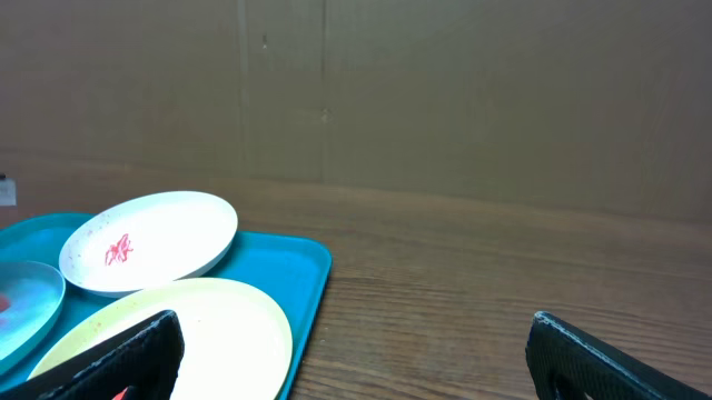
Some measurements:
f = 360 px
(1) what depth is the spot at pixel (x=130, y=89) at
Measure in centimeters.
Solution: ~66.2 cm
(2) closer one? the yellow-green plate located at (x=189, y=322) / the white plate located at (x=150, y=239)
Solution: the yellow-green plate
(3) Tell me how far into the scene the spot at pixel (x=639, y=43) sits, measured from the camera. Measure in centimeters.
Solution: ~49.2 cm
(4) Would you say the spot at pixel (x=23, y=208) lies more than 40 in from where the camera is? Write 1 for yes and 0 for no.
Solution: 0
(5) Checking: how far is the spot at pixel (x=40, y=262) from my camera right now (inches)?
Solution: ~14.9 in
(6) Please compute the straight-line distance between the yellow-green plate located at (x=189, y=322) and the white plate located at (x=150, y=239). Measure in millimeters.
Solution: ~162 mm
